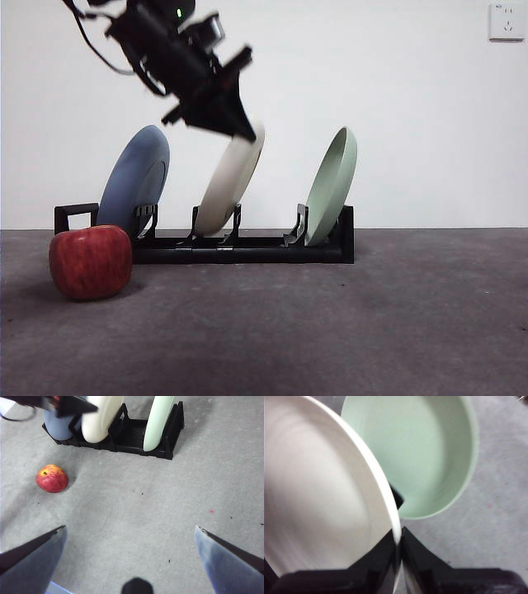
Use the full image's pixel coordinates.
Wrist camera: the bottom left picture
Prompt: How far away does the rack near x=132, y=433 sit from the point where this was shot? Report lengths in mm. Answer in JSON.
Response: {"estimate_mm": 544}

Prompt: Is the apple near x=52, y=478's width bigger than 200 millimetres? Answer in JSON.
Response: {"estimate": false}

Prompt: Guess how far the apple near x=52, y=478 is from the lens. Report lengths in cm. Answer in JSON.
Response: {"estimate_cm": 47.4}

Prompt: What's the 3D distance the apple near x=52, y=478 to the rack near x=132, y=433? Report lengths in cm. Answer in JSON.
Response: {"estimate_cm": 25.5}

